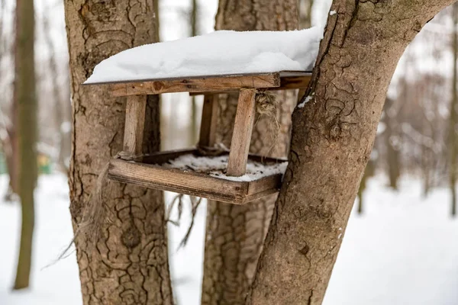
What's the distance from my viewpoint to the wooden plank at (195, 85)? That's 90.9 centimetres.
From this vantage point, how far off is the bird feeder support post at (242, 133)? It's 91.2 centimetres away.
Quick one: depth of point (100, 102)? The depth is 107.5 centimetres.
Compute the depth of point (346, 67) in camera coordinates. Somewhere near 89.3 centimetres.
